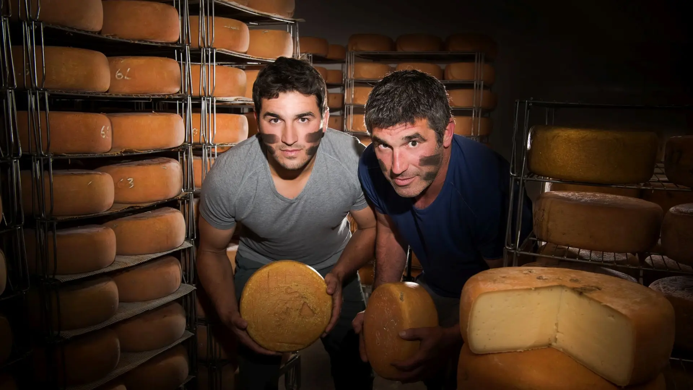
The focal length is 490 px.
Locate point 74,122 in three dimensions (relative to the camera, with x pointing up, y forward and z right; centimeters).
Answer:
(27, 179, -99)

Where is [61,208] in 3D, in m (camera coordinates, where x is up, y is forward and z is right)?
(-0.05, 1.76, -1.03)

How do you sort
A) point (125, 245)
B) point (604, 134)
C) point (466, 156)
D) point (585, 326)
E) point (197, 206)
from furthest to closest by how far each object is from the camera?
point (197, 206) → point (125, 245) → point (466, 156) → point (604, 134) → point (585, 326)

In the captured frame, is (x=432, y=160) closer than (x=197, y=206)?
Yes

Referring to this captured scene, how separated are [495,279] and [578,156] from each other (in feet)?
1.36

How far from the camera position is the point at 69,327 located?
71.2 inches

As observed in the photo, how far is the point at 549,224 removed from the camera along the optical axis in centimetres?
134

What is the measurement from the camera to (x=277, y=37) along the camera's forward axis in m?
2.80

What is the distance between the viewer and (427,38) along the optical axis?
15.0ft

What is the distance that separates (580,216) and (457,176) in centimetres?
36

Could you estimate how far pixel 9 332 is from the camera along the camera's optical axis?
5.09ft

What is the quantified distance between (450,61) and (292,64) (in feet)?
12.4

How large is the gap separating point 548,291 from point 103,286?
1.61 metres

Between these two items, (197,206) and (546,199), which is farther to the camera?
(197,206)

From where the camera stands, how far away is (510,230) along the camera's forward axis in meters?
1.27

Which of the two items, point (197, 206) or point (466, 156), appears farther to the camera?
point (197, 206)

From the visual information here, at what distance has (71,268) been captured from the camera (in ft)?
5.90

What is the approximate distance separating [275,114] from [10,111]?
2.77 feet

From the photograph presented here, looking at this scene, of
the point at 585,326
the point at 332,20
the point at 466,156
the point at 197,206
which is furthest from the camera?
the point at 332,20

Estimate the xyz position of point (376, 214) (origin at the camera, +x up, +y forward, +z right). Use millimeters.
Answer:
(-75, 1857, 113)

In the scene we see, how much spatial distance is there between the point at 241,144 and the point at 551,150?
1.11 meters

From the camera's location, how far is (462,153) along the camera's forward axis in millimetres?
1504

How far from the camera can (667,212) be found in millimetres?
1338
